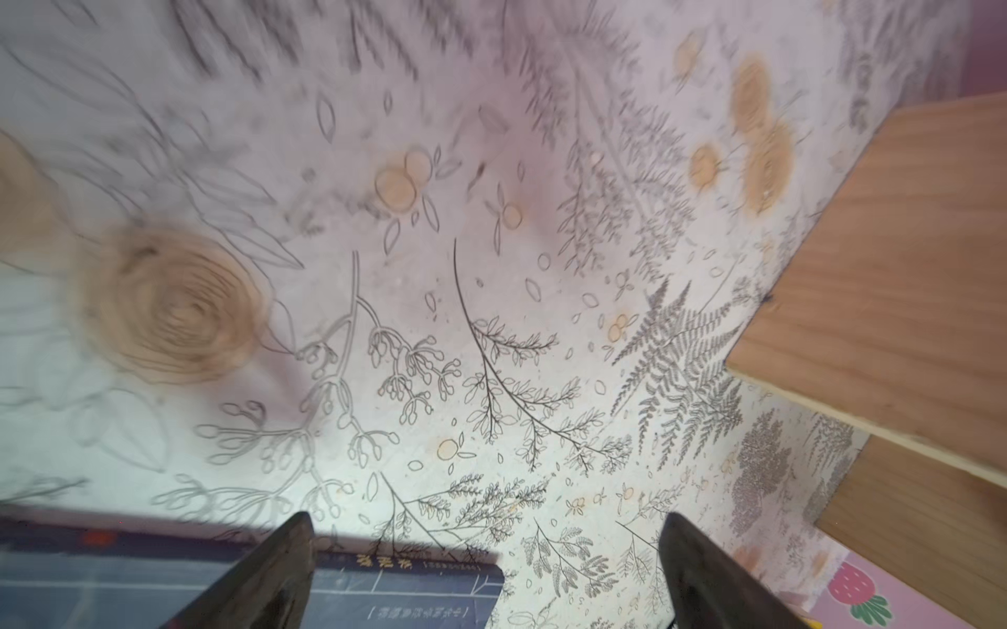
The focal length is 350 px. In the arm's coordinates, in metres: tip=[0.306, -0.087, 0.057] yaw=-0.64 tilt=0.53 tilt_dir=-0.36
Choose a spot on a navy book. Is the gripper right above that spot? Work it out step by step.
Navy book: at (408, 594)
Spot straight below the gripper: (431, 431)
Gap right in the picture ≈ -0.016 m
Gap up in the picture ≈ -0.064 m
Picture right, in the arm's axes = (cos(yaw), sin(yaw)) = (cos(-0.64), sin(-0.64)) = (0.802, -0.597)
Picture up, in the arm's axes = (-sin(yaw), cos(yaw)) = (0.597, 0.802)
Move = gap right × picture right + gap up × picture up = -0.016 × (0.802, -0.597) + (-0.064) × (0.597, 0.802) = (-0.051, -0.042) m
New position = tip + move = (0.306, -0.087) + (-0.051, -0.042) = (0.255, -0.129) m
Distance to move = √((-0.051)² + (-0.042)²) = 0.066 m
Lined up (within 0.02 m)? 0.066 ≥ 0.02, so no
